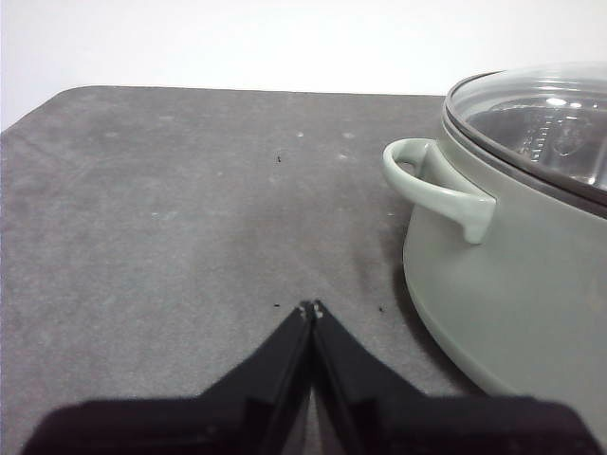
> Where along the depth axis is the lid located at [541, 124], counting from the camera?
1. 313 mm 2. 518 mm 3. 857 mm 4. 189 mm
1. 313 mm
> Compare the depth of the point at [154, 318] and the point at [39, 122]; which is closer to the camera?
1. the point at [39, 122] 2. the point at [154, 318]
2. the point at [154, 318]
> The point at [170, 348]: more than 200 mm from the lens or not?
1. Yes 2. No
1. Yes
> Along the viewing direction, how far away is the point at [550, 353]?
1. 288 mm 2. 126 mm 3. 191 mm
3. 191 mm
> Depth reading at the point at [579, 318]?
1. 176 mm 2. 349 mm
1. 176 mm
